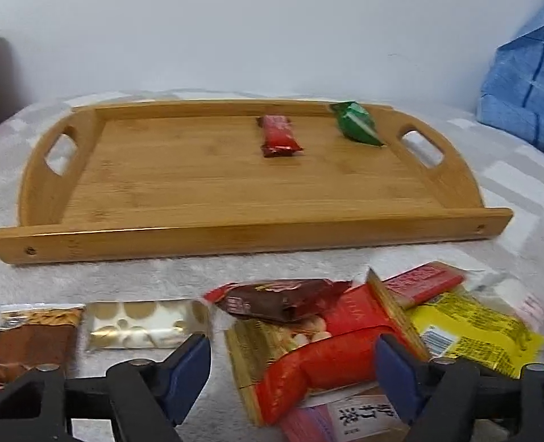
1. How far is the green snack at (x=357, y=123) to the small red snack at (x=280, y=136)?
~8.3 centimeters
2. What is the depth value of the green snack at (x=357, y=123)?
~41.1 centimeters
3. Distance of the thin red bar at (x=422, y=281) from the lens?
~24.6 centimeters
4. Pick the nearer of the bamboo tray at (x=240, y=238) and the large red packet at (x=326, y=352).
The large red packet
